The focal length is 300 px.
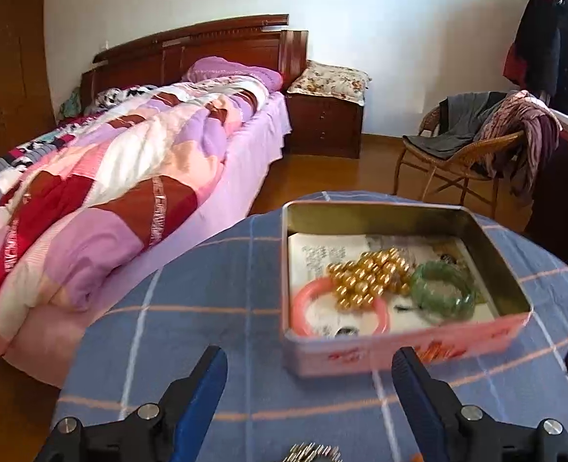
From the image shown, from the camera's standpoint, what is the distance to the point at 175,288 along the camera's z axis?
25.5 centimetres

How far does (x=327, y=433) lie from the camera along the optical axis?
6.21 inches

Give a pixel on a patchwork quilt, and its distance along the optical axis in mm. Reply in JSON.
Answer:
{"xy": [85, 209], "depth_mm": 484}

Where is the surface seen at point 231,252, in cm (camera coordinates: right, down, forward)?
(-5.2, 2.0, 29.6)

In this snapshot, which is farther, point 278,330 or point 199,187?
point 199,187

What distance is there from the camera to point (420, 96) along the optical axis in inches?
82.56

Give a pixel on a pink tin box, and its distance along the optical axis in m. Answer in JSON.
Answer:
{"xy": [408, 339], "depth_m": 0.171}

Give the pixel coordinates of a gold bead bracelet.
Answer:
(369, 278)

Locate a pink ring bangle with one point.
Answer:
(305,298)

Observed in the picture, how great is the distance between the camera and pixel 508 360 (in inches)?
7.20

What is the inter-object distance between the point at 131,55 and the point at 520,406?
115.03 inches

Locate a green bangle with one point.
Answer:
(443,290)

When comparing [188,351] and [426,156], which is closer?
[188,351]

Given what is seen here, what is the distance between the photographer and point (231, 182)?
100.0 centimetres

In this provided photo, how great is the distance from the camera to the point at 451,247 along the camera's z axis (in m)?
0.295

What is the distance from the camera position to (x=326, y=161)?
2.078 m

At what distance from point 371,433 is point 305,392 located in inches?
2.13

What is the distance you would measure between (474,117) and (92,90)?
9.564ft

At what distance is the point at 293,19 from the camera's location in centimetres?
190.7

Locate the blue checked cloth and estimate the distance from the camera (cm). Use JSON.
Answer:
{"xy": [256, 406], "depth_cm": 17.6}

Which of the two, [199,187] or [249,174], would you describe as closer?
[199,187]

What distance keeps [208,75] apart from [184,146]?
133.6 cm

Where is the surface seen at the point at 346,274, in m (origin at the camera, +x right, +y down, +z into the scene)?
(0.051, 0.036, 0.243)
